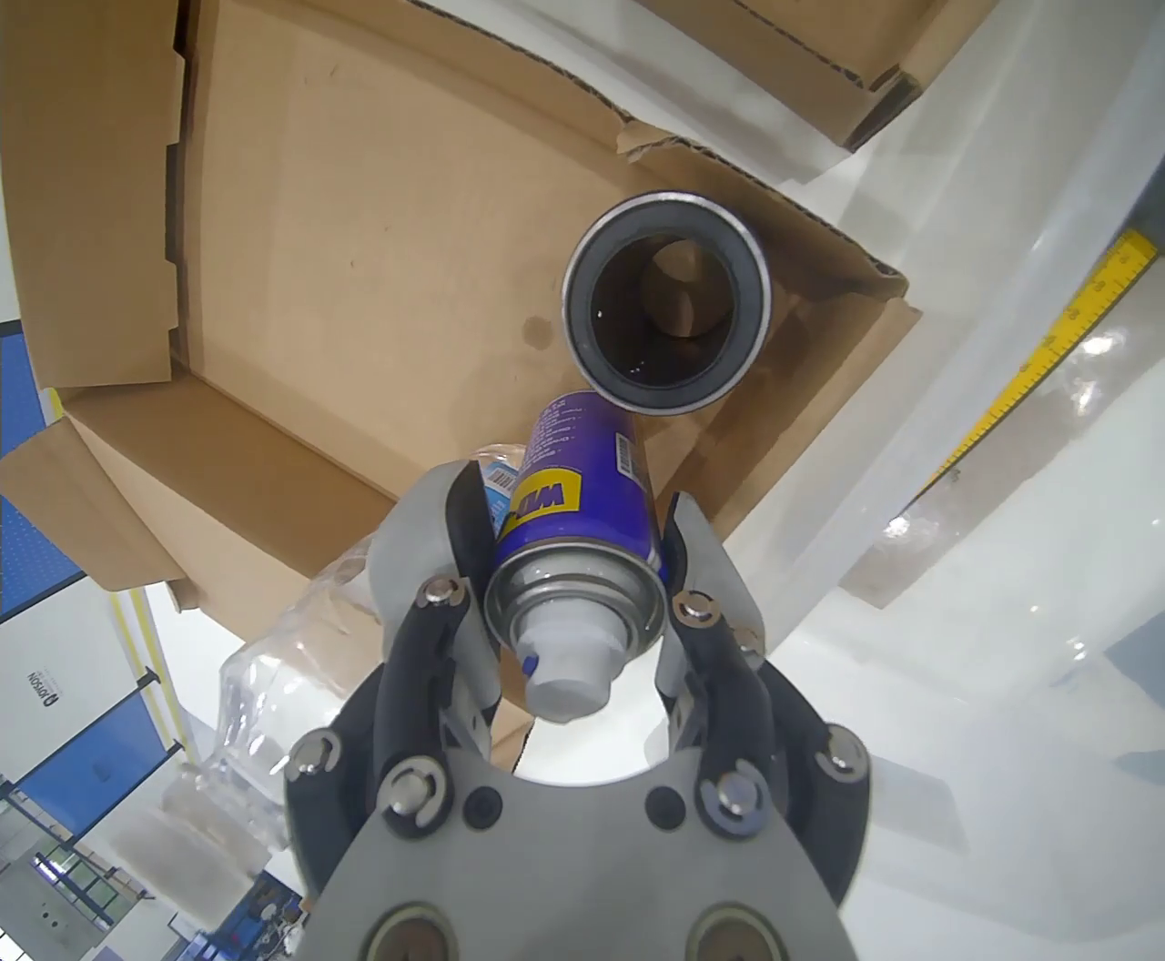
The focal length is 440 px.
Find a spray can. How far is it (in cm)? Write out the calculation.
Position in the image: (576, 601)
Endpoints: (497, 565), (658, 546)
Size in the image = sqrt((658 - 497)^2 + (565 - 546)^2) = 162 px
True size: about 3.9 cm
Distance from the camera = focal length * true size / size in the image = 440 * 3.9 / 162 = 10.6 cm
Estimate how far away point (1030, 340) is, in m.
0.063
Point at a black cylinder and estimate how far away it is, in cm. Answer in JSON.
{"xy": [665, 288], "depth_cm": 16.1}
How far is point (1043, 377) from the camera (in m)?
0.133
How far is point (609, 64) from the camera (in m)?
0.135
